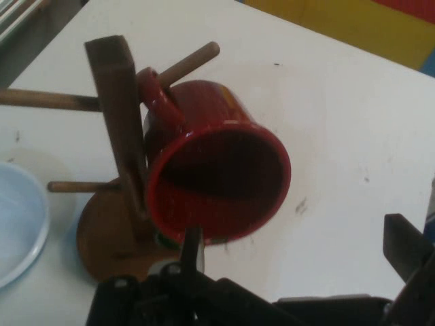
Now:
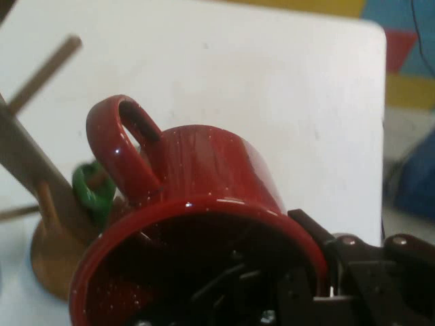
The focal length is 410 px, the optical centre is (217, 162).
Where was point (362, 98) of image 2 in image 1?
[418, 156]
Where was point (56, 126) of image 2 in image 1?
hidden
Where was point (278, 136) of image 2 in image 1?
[330, 172]
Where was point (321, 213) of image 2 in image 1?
[357, 257]
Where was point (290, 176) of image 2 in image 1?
[334, 214]
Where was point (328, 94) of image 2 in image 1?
[386, 143]
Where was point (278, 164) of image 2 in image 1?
[324, 198]
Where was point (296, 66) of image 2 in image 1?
[360, 109]
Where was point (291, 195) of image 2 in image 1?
[332, 232]
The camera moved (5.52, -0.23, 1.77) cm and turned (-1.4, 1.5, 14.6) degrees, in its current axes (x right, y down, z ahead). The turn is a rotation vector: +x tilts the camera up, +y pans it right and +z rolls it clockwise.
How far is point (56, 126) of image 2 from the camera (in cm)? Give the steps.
Match in image 1: hidden, so can't triangulate
Depth by eye: about 56.4 cm
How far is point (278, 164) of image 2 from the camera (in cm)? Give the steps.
Match in image 1: (324, 198)
Lens distortion: small
Without the rotation = (324, 198) rotated by (1.4, -1.5, -14.6) degrees = (317, 161)
Disparity in x = 317 - 278 = 39 px
Pixels from centre = 317 - 217 = 100 px
Depth = (focal length * move right - pixels from centre * move ahead) / disparity = (410 * 5.52 - 100 * 1.77) / 39 = (2263.2 - 177) / 39 = 2086.2 / 39 = 53.5 cm
